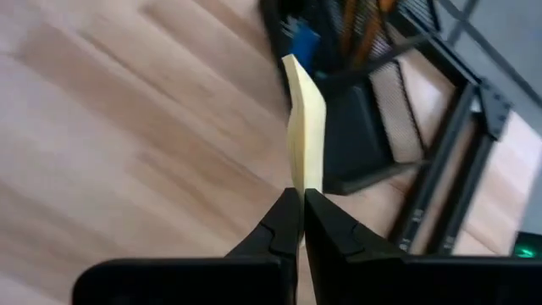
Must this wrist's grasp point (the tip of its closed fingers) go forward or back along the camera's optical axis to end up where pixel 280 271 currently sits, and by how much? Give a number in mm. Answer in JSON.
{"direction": "back", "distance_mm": 74}

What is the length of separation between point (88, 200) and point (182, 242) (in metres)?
0.08

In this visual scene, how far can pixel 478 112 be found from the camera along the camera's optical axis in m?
0.35

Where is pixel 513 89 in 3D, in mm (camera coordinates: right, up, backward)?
(1532, 418, -1768)

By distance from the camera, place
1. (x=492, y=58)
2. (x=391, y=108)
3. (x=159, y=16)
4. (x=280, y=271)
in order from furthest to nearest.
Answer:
(x=492, y=58), (x=391, y=108), (x=159, y=16), (x=280, y=271)

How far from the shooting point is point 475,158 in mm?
343

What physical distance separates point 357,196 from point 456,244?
0.461 ft

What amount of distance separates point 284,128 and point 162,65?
128 millimetres

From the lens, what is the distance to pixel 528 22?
1.88 meters

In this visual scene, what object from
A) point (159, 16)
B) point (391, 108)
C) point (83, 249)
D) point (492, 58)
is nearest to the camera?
point (83, 249)

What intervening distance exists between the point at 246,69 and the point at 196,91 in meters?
0.05

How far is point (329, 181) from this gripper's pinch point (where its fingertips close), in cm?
17.3

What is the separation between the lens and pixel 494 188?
36.0cm

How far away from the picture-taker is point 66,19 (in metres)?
0.23

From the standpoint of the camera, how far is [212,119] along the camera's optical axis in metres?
0.26

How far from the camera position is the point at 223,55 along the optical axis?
0.27 metres

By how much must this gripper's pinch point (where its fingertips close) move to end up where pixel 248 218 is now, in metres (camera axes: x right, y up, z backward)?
(-0.037, -0.042, -0.153)

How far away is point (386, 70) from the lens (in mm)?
326

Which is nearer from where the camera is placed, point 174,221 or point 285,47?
point 174,221

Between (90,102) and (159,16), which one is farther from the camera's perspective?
(159,16)

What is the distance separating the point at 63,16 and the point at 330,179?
27.4cm

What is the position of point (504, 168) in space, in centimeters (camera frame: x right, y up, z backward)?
(30.9, -1.9, -37.1)

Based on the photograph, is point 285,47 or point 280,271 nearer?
point 280,271

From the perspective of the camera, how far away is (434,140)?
1.112ft

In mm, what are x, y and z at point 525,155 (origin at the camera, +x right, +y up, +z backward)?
(356, -2, -391)

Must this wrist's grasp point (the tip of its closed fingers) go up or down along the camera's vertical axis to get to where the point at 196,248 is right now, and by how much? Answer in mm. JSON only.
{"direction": "down", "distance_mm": 66}
